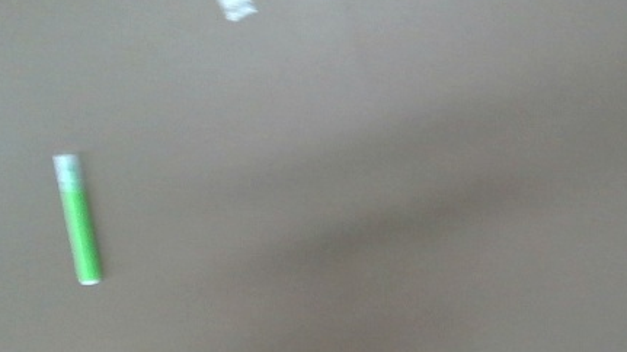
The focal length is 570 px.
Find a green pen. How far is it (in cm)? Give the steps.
Location: (79, 220)
Opposite edges: (65, 154), (91, 284)
Apparent size = √((91 − 65)² + (284 − 154)²) = 133 px
Actual size ≈ 13.1 cm
Depth = focal length × actual size ÷ apparent size = 570 × 13.1 ÷ 133 = 56.1 cm
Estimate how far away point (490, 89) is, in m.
0.521
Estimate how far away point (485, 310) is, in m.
0.586
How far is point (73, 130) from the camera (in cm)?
52.4
